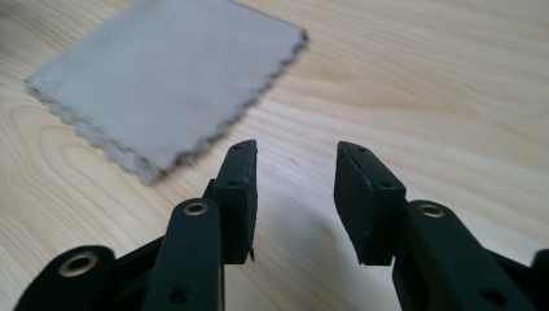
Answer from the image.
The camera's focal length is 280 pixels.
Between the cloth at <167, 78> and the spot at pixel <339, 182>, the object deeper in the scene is the cloth at <167, 78>.
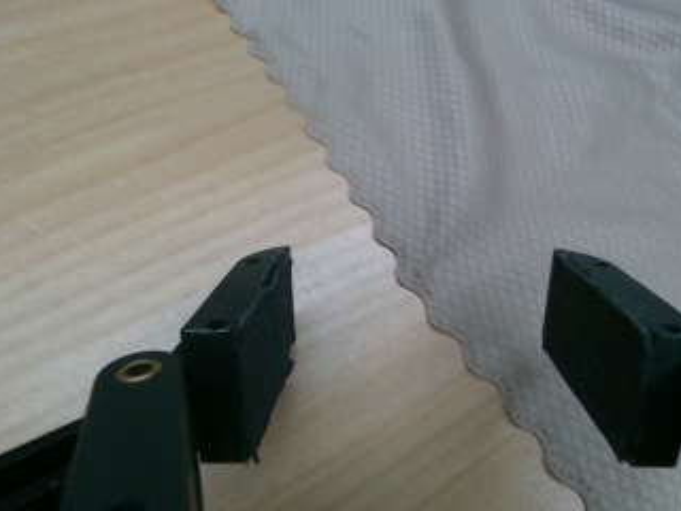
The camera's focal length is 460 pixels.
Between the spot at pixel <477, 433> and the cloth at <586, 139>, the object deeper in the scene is the cloth at <586, 139>.
